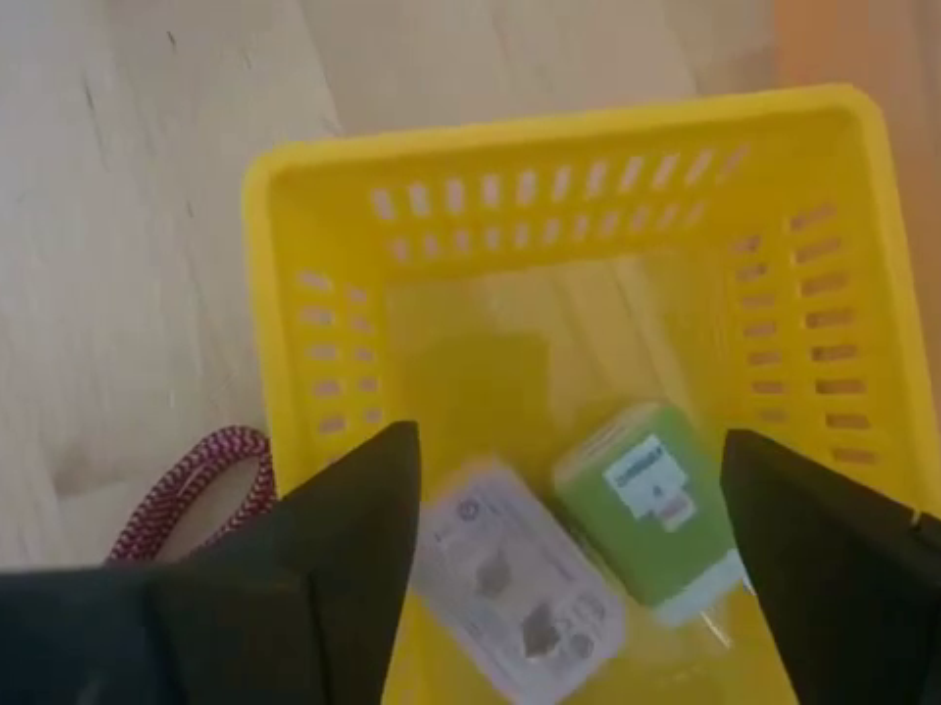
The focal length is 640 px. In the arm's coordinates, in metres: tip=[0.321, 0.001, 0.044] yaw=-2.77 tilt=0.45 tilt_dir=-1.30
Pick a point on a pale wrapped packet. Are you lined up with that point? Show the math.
Pale wrapped packet: pixel (508, 586)
Where the gripper would land: (558, 446)
Gap right in the picture ≈ -0.013 m
Gap up in the picture ≈ -0.024 m
Picture right, in the arm's axes = (cos(yaw), sin(yaw)) = (cos(-2.77), sin(-2.77)) = (-0.932, -0.363)
Picture up, in the arm's axes = (-sin(yaw), cos(yaw)) = (0.363, -0.932)
Move = gap right × picture right + gap up × picture up = -0.013 × (-0.932, -0.363) + (-0.024) × (0.363, -0.932) = (0.003, 0.027) m
Target = tip + move = (0.321, 0.001) + (0.003, 0.027) = (0.324, 0.028) m
Distance to move = √(0.003² + 0.027²) = 0.027 m
Lined up (within 0.02 m)? 0.027 ≥ 0.02, so no
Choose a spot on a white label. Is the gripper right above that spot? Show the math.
White label: pixel (643, 498)
Where the gripper would land: (558, 446)
Gap right in the picture ≈ 0.015 m
Gap up in the picture ≈ -0.009 m
Picture right, in the arm's axes = (cos(yaw), sin(yaw)) = (cos(-2.77), sin(-2.77)) = (-0.932, -0.363)
Picture up, in the arm's axes = (-sin(yaw), cos(yaw)) = (0.363, -0.932)
Move = gap right × picture right + gap up × picture up = 0.015 × (-0.932, -0.363) + (-0.009) × (0.363, -0.932) = (-0.017, 0.003) m
Target = tip + move = (0.321, 0.001) + (-0.017, 0.003) = (0.304, 0.004) m
Distance to move = √((-0.017)² + 0.003²) = 0.017 m
Lined up (within 0.02 m)? 0.017 < 0.02, so yes
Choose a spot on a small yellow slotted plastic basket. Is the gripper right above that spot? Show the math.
Small yellow slotted plastic basket: pixel (571, 167)
Where the gripper would land: (558, 446)
Gap right in the picture ≈ -0.001 m
Gap up in the picture ≈ 0.054 m
Picture right, in the arm's axes = (cos(yaw), sin(yaw)) = (cos(-2.77), sin(-2.77)) = (-0.932, -0.363)
Picture up, in the arm's axes = (-sin(yaw), cos(yaw)) = (0.363, -0.932)
Move = gap right × picture right + gap up × picture up = -0.001 × (-0.932, -0.363) + 0.054 × (0.363, -0.932) = (0.021, -0.050) m
Target = tip + move = (0.321, 0.001) + (0.021, -0.050) = (0.342, -0.049) m
Distance to move = √(0.021² + (-0.050)²) = 0.054 m
Lined up (within 0.02 m)? 0.054 ≥ 0.02, so no
